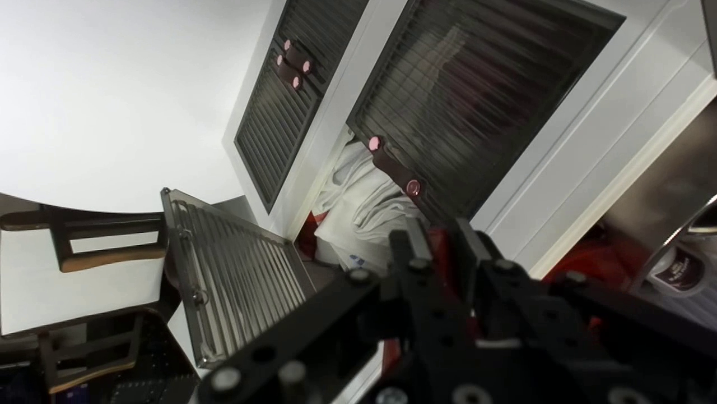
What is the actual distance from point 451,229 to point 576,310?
0.065 metres

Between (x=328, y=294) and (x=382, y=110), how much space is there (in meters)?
0.346

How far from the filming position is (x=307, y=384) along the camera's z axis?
3.49 inches

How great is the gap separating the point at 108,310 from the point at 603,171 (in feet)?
5.551

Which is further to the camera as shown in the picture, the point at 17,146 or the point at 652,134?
the point at 17,146

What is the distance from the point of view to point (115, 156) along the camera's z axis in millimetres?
732

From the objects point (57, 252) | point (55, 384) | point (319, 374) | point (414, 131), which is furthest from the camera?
point (55, 384)

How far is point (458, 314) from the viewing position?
0.098 m

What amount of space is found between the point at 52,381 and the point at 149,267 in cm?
42.4

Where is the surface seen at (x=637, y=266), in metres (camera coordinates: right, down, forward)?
(0.204, 0.047, 0.303)

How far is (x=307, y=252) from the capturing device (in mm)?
590

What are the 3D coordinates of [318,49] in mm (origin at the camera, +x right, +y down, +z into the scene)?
(-56, -205, 551)

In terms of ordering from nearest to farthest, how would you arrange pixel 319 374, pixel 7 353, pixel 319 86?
pixel 319 374
pixel 319 86
pixel 7 353

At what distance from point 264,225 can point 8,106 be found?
413 mm

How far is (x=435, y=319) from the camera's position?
0.097 metres

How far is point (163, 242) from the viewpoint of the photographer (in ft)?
3.841

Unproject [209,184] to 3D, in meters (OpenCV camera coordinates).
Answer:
(-0.316, -0.039, 0.861)

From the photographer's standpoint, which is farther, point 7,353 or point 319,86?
point 7,353

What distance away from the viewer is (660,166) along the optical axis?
314 millimetres

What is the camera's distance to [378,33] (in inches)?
17.60

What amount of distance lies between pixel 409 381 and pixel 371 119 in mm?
382

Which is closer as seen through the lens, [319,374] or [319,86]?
[319,374]

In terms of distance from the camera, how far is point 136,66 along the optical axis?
65.2 centimetres
